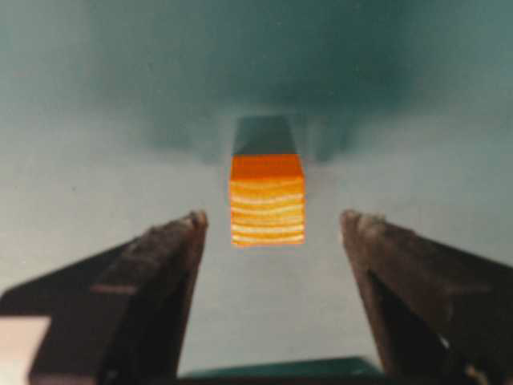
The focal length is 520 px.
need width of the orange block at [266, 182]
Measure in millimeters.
About 24 millimeters.
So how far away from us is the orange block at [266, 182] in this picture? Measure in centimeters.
About 17.0 centimeters.
